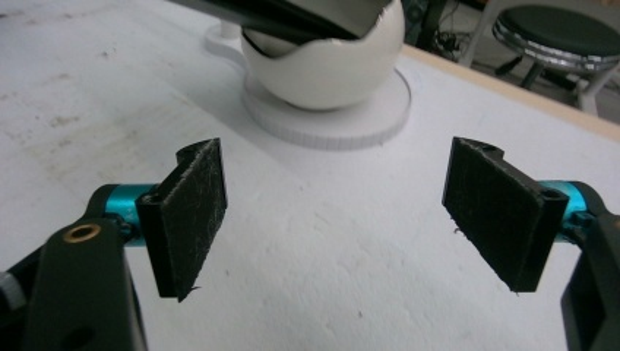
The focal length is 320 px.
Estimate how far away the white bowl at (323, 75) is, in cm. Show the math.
True size ≈ 11.6 cm
Opposite edges: (255, 75), (401, 47)
Apparent size = √((401 − 255)² + (75 − 47)²) = 149 px
Distance = focal length × true size ÷ apparent size = 320 × 11.6 ÷ 149 = 24.9 cm
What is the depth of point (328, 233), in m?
0.21
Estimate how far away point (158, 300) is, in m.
0.18
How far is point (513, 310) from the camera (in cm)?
18.6
